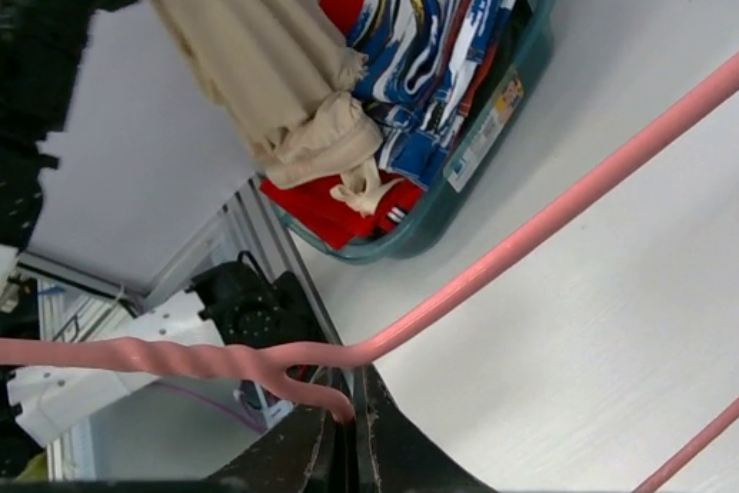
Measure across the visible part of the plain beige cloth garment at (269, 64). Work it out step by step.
Real size ≈ 12.6 cm
Endpoints: (218, 103), (329, 21)
Size in pixels = √((329 − 218)² + (103 − 21)²) = 138 px
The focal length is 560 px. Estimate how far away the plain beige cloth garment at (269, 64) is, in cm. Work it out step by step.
Depth = focal length × real size / size in pixels = 560 × 12.6 / 138 = 51.1 cm
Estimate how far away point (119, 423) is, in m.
0.86
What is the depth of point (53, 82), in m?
0.38
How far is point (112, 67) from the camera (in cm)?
66.2
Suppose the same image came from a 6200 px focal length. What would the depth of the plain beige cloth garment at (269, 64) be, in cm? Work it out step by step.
Depth = focal length × real size / size in pixels = 6200 × 12.6 / 138 = 566.1 cm
